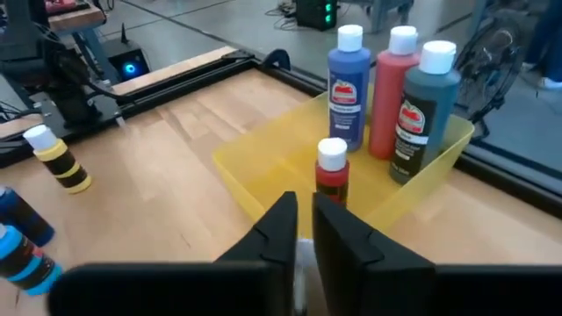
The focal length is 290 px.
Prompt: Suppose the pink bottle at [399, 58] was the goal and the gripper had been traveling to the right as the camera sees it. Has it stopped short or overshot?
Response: Stopped short

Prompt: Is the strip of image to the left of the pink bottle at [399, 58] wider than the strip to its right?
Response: Yes

